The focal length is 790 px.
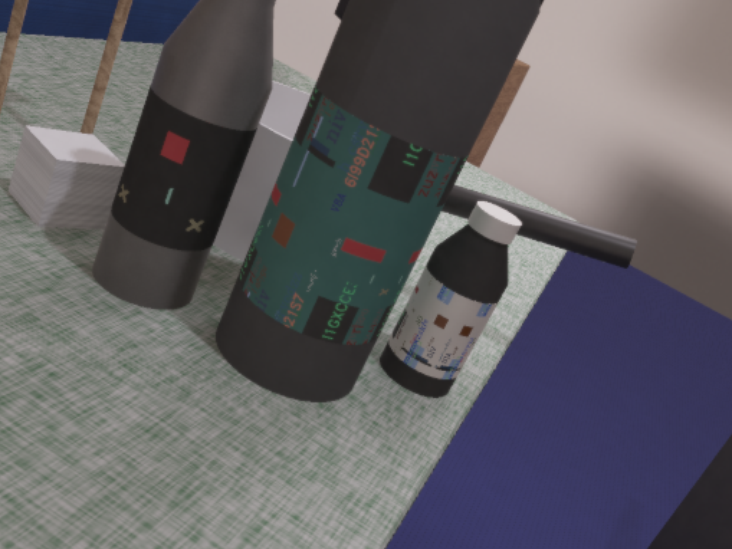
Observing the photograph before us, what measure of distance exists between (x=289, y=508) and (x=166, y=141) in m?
0.198

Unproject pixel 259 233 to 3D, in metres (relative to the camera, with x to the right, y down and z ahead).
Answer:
(-0.057, -0.022, 0.428)

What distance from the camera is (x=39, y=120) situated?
637 mm

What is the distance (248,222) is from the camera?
1.812 feet

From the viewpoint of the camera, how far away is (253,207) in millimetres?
548

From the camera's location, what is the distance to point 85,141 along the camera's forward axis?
1.681 feet

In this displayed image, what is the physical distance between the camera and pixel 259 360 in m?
0.427

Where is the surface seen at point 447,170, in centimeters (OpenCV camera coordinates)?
(4.1, -5.2, 39.6)

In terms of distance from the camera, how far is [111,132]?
0.679 meters

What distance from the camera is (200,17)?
404 mm

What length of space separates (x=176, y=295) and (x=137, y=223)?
0.162 ft

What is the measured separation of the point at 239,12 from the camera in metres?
0.402

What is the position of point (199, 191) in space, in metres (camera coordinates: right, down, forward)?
(-0.090, -0.044, 0.430)

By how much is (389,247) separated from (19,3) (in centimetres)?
34.5

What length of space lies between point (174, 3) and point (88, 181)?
77.8 cm

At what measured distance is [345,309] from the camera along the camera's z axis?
0.414 m

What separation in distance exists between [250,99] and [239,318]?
0.382 feet

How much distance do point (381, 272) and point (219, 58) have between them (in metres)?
0.135
